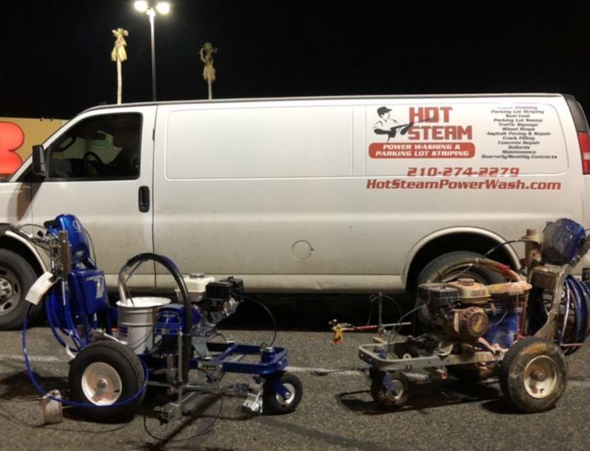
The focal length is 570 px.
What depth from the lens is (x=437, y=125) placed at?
16.2ft

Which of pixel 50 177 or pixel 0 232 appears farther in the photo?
pixel 50 177

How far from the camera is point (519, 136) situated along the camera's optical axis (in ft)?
16.0

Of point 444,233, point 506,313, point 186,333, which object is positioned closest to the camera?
point 186,333

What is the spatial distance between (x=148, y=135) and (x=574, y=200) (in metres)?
3.79

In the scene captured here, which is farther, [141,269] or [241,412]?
[141,269]

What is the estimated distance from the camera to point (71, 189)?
17.3ft

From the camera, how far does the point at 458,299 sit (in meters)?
3.48

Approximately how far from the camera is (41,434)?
314 centimetres

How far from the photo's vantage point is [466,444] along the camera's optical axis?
10.0 feet

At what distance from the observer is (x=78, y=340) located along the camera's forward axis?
3534 mm

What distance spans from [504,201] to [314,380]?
7.45ft

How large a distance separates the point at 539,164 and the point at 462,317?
208cm

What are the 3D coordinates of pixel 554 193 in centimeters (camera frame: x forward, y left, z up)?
(483, -221, 27)

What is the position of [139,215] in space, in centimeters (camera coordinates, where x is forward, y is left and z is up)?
(518, 140, 9)

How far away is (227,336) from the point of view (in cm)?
501

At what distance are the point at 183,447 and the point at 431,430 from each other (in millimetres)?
1381

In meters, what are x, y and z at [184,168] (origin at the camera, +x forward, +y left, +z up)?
(5.14, 0.99, 0.51)

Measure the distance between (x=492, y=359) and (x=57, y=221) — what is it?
282cm

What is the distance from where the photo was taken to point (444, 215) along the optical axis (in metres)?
4.93

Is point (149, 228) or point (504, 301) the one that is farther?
point (149, 228)

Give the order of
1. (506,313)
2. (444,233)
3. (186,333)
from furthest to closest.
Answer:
(444,233)
(506,313)
(186,333)

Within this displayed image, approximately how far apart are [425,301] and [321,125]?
2078 mm
